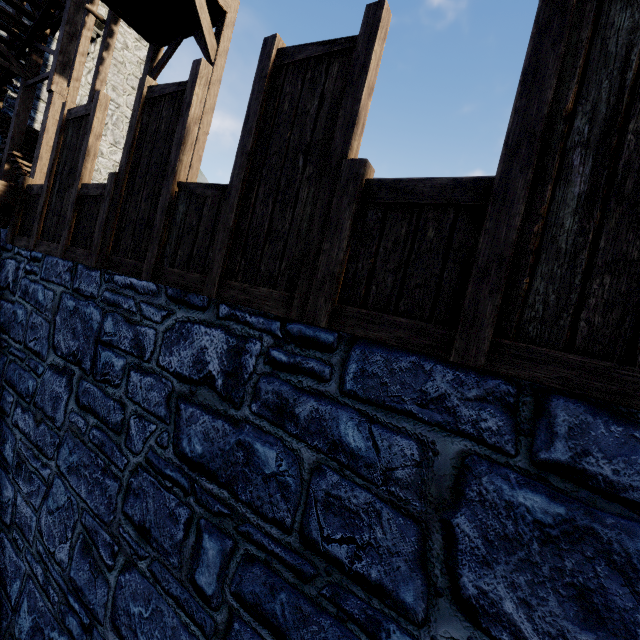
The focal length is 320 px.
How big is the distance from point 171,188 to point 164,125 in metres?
0.84

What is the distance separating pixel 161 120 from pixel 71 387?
10.6 ft

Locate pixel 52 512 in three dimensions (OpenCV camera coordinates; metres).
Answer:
(-3.12, 2.24, 3.73)

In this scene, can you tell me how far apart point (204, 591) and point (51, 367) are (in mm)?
3424

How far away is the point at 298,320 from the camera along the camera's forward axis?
2.30m

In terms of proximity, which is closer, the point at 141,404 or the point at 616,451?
the point at 616,451

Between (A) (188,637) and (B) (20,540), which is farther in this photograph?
(B) (20,540)

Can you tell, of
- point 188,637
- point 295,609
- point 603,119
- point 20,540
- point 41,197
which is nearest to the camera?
point 603,119

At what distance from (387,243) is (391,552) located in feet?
5.88

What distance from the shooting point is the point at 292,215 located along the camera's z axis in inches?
94.0

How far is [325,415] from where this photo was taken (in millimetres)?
2107

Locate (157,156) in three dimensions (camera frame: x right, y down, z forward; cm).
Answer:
(-171, -172, 336)

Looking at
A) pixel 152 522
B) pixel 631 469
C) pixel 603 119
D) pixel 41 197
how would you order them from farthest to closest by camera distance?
pixel 41 197 > pixel 152 522 > pixel 603 119 > pixel 631 469

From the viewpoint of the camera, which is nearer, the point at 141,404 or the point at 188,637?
the point at 188,637

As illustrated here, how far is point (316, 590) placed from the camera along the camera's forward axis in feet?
6.57

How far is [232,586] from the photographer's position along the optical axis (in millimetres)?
2328

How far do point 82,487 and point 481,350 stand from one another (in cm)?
420

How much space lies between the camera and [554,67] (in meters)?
1.59

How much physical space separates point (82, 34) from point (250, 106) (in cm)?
1420

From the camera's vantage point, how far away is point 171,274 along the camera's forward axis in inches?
118

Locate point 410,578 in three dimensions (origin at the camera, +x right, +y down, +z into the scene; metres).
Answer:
(0.49, 1.41, 1.74)

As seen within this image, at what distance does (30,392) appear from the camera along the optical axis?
438 cm

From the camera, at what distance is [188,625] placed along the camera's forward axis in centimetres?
250
